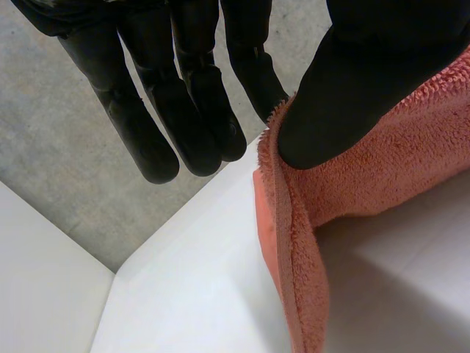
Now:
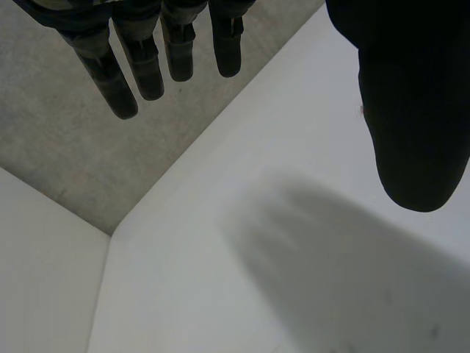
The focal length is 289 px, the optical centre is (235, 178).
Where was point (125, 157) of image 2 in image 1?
[138, 195]
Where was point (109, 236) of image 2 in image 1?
[114, 273]
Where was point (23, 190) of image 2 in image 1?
[38, 221]
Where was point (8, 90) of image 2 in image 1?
[40, 128]
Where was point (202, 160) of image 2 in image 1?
[210, 204]
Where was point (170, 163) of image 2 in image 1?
[180, 204]
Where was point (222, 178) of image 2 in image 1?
[227, 224]
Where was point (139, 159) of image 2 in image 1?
[151, 199]
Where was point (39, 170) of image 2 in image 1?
[56, 203]
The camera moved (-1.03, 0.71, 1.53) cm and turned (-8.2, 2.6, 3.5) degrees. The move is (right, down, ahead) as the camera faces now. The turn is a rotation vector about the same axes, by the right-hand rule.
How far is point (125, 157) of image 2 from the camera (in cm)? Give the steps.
Same point in image 1: (138, 195)
Lens distortion: small
Corrected for the turn = (138, 195) rotated by (8.2, -2.6, -3.5) degrees = (123, 160)
Disparity in y = 160 - 157 = 3 px, too small to triangulate
Depth by eye ≈ 64.1 cm
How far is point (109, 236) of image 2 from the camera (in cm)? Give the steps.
Same point in image 1: (114, 273)
Lens distortion: small
Corrected for the turn = (114, 273) rotated by (8.2, -2.6, -3.5) degrees = (108, 238)
Disparity in y = 238 - 236 = 2 px, too small to triangulate
Depth by eye ≈ 66.1 cm
